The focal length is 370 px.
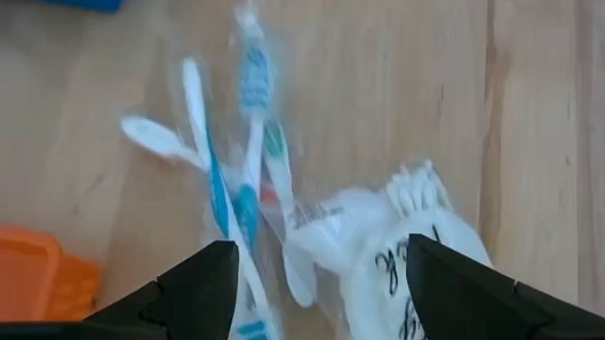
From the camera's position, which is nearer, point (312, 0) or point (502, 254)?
point (502, 254)

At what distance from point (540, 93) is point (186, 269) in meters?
0.210

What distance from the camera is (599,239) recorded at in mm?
188

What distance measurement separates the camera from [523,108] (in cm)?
20.5

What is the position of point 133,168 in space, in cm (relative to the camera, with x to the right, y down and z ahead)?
(-9.2, -0.1, 19.8)

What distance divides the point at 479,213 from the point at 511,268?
0.030 m

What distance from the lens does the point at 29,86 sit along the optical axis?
0.210m

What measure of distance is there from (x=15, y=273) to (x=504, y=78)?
0.857 ft

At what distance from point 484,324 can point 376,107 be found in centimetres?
14.9

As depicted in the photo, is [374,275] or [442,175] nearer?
[374,275]

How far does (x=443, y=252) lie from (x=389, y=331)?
0.075m

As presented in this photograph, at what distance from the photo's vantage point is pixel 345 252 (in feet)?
0.516

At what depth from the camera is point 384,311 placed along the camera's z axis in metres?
0.151

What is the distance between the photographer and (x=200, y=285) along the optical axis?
7.2cm

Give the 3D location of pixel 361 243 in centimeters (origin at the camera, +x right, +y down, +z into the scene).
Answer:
(2.5, 3.1, 15.8)

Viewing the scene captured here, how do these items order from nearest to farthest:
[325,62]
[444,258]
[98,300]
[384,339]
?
[444,258] < [384,339] < [98,300] < [325,62]

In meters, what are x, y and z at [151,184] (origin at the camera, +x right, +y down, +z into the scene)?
(-0.081, 0.008, 0.196)

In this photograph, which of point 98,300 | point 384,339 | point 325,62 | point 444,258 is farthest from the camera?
point 325,62

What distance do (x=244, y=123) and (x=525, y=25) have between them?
0.169 metres

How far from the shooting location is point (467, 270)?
0.263ft

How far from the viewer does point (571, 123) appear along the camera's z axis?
203 millimetres

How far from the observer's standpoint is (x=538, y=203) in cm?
19.3

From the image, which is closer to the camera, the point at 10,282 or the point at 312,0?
the point at 10,282
